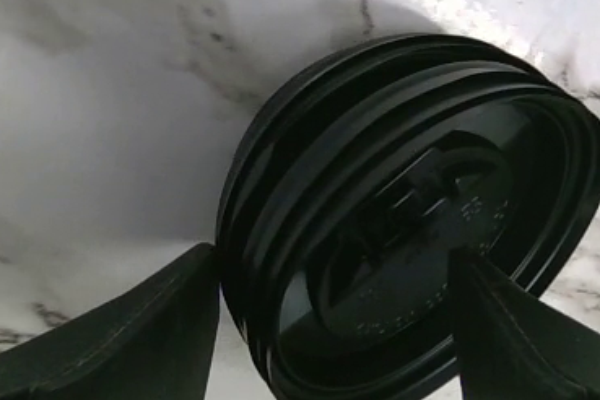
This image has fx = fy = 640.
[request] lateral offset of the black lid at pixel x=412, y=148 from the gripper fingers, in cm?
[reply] right by 1.7 cm
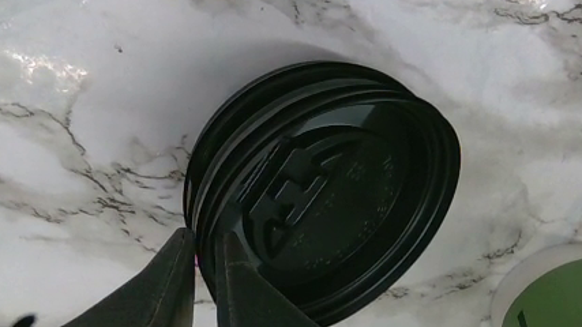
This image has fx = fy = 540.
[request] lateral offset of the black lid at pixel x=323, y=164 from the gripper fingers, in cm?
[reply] right by 3.6 cm
